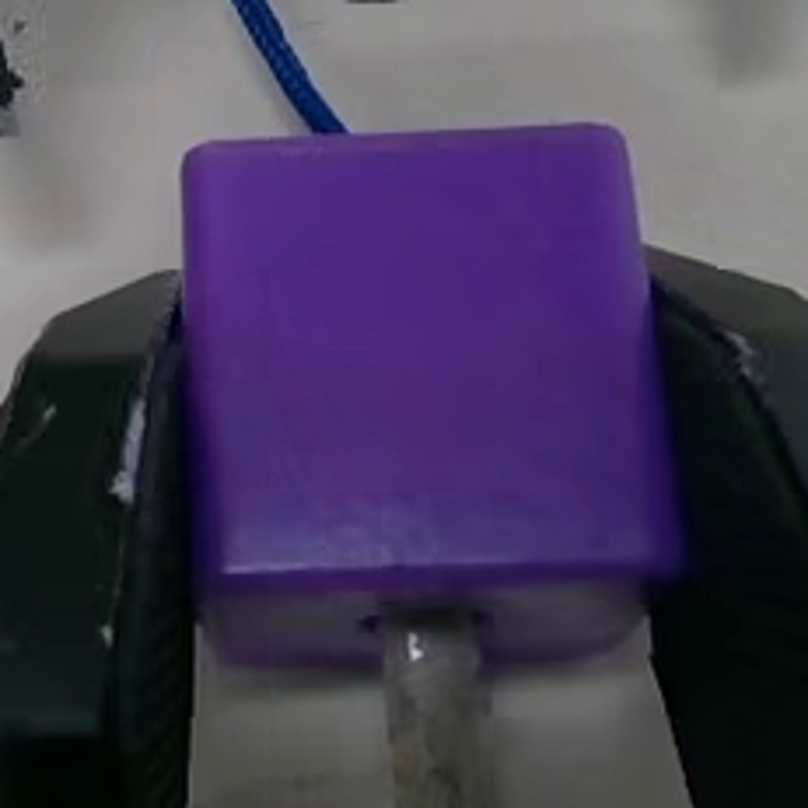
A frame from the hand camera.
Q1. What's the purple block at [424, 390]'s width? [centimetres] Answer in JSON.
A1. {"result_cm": 2.8}

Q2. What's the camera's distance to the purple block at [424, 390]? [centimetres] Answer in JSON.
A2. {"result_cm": 8.1}

